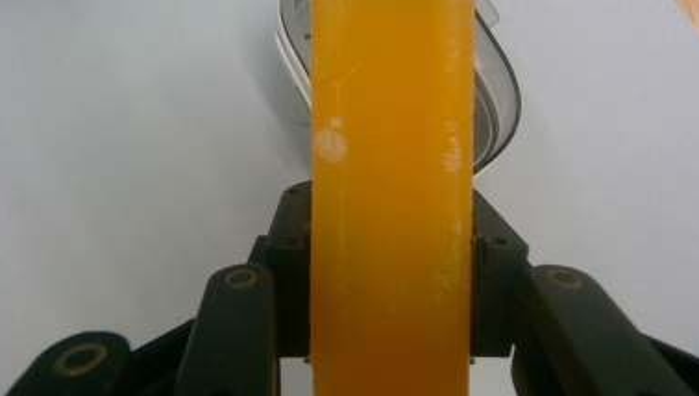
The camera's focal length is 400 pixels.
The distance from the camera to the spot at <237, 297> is 67 millimetres.
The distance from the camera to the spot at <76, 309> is 201 millimetres.
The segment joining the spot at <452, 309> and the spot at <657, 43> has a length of 279 millimetres.
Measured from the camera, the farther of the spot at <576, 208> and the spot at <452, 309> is the spot at <576, 208>.
